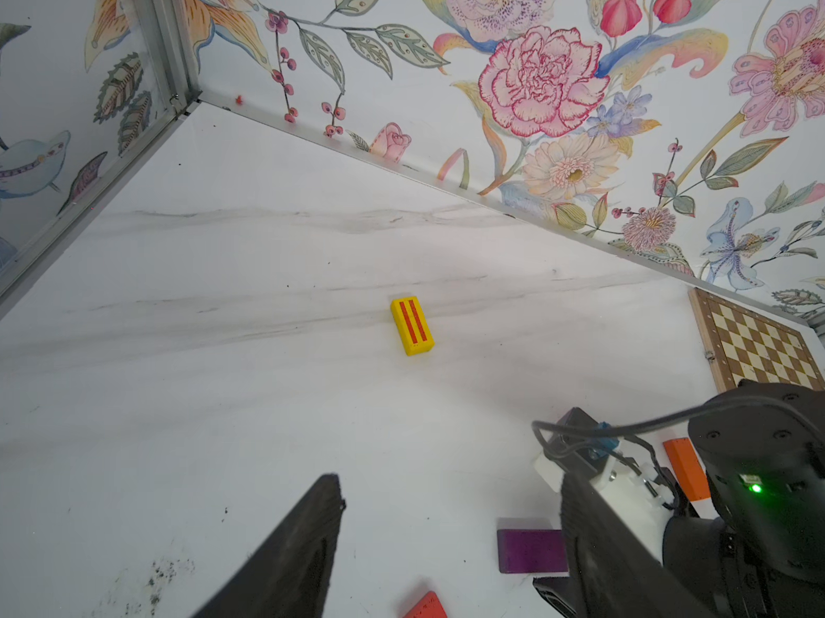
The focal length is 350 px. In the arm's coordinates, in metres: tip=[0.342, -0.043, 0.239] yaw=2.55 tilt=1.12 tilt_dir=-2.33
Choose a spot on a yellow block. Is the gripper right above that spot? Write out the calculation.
Yellow block: at (409, 317)
Spot straight below the gripper: (352, 541)
Gap right in the image ≈ 0.026 m
Gap up in the image ≈ 0.185 m
Image right, in the arm's axes = (cos(yaw), sin(yaw)) = (cos(2.55), sin(2.55)) = (-0.830, 0.558)
Image up, in the arm's axes = (-sin(yaw), cos(yaw)) = (-0.558, -0.830)
Move = gap right × image right + gap up × image up = 0.026 × (-0.830, 0.558) + 0.185 × (-0.558, -0.830) = (-0.125, -0.139) m
Goal = tip + move = (0.342, -0.043) + (-0.125, -0.139) = (0.217, -0.182) m
Distance to move = √((-0.125)² + (-0.139)²) = 0.187 m
Lined up (within 0.02 m)? 0.187 ≥ 0.02, so no
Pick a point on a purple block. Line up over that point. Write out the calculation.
Purple block: at (531, 551)
Spot straight below the gripper: (352, 541)
Gap right in the image ≈ 0.145 m
Gap up in the image ≈ -0.005 m
Image right, in the arm's axes = (cos(yaw), sin(yaw)) = (cos(2.55), sin(2.55)) = (-0.830, 0.558)
Image up, in the arm's axes = (-sin(yaw), cos(yaw)) = (-0.558, -0.830)
Move = gap right × image right + gap up × image up = 0.145 × (-0.830, 0.558) + (-0.005) × (-0.558, -0.830) = (-0.118, 0.085) m
Goal = tip + move = (0.342, -0.043) + (-0.118, 0.085) = (0.224, 0.042) m
Distance to move = √((-0.118)² + 0.085²) = 0.145 m
Lined up to begin with (within 0.02 m)? 0.145 ≥ 0.02, so no
